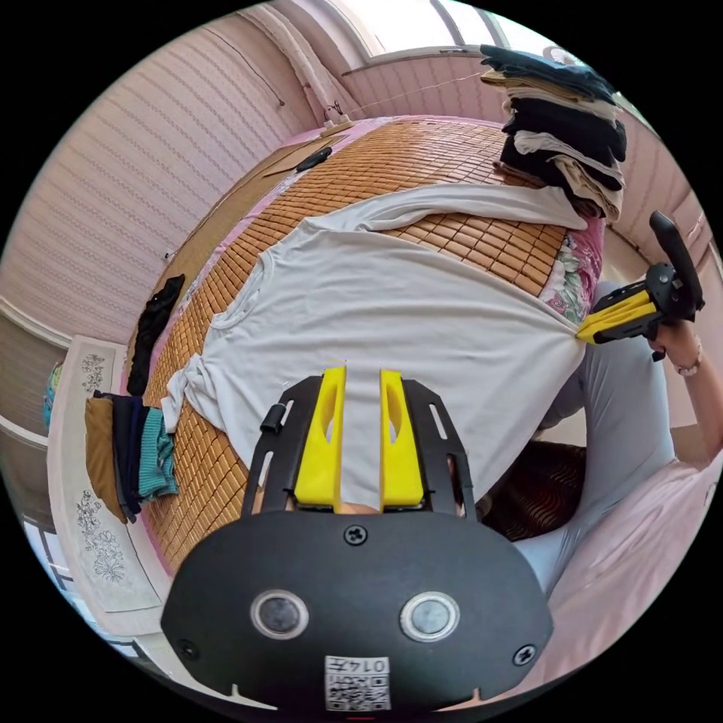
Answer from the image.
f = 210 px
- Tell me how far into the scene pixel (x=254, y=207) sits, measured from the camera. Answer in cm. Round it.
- About 72 centimeters from the camera.
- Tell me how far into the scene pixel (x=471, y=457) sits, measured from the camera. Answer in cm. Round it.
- About 24 centimeters from the camera.
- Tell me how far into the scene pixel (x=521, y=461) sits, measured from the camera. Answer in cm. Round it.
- About 58 centimeters from the camera.
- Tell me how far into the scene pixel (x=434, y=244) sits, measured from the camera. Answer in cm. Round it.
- About 34 centimeters from the camera.
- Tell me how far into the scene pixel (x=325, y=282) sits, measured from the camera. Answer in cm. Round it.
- About 40 centimeters from the camera.
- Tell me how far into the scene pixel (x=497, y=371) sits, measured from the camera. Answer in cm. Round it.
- About 26 centimeters from the camera.
